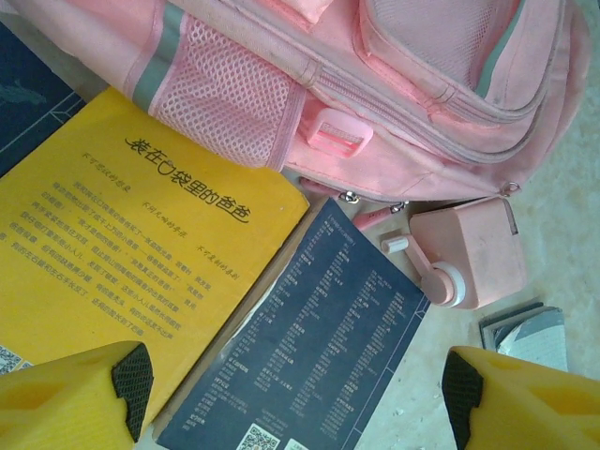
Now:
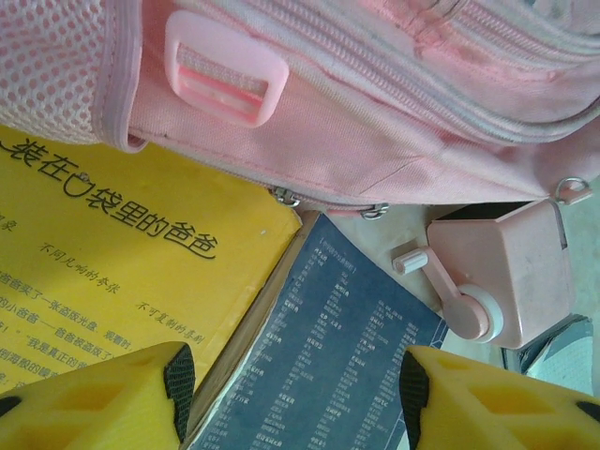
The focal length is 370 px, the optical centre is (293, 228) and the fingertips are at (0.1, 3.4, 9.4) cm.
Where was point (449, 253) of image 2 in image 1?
[424, 237]
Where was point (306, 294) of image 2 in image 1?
[316, 253]
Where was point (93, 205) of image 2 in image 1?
[174, 181]
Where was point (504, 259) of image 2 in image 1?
[461, 237]
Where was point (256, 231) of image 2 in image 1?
[277, 207]
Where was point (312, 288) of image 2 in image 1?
[322, 250]
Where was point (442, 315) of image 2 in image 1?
[422, 289]
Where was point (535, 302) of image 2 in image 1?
[489, 272]
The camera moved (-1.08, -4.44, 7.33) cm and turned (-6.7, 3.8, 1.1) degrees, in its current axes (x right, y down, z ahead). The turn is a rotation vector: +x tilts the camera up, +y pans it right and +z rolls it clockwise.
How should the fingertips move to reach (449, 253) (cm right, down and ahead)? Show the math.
Match in image 1: (424, 237)
Lens distortion: small
Without the rotation = (424, 237) rotated by (6.7, -3.8, -1.1) degrees = (397, 192)
Parallax in y = 192 - 253 = -61 px
Pixels from centre = 192 - 228 = -36 px
Depth = (focal length × move down - pixels from centre × move ahead) / parallax = (370 × (-4.44) - (-36) × 7.33) / (-61) = (-1642.8 - (-263.88)) / (-61) = -1378.92 / (-61) = 22.6 cm
Right of the camera = (x - centre x) × depth / focal length = (449 - 293) × 22.6 / 370 = 9.5 cm
Down from the camera = (y - centre y) × depth / focal length = (253 - 228) × 22.6 / 370 = 1.5 cm
Offset = (right, down, depth) - fingertips = (9.5, 1.5, 22.6) - (0.1, 3.4, 9.4) = (9.4, -1.9, 13.2) cm
Is that point where the fingertips would close? no
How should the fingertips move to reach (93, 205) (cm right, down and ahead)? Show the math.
Match in image 1: (174, 181)
Lens distortion: small
Without the rotation = (174, 181) rotated by (6.7, -3.8, -1.1) degrees = (142, 137)
Parallax in y = 137 - 205 = -68 px
Pixels from centre = 137 - 228 = -91 px
Depth = (focal length × move down - pixels from centre × move ahead) / parallax = (370 × (-4.44) - (-91) × 7.33) / (-68) = (-1642.8 - (-667.03)) / (-68) = -975.77 / (-68) = 14.3 cm
Right of the camera = (x - centre x) × depth / focal length = (93 - 293) × 14.3 / 370 = -7.7 cm
Down from the camera = (y - centre y) × depth / focal length = (205 - 228) × 14.3 / 370 = -0.9 cm
Offset = (right, down, depth) - fingertips = (-7.7, -0.9, 14.3) - (0.1, 3.4, 9.4) = (-7.8, -4.3, 4.9) cm
Is that point where the fingertips would close? no
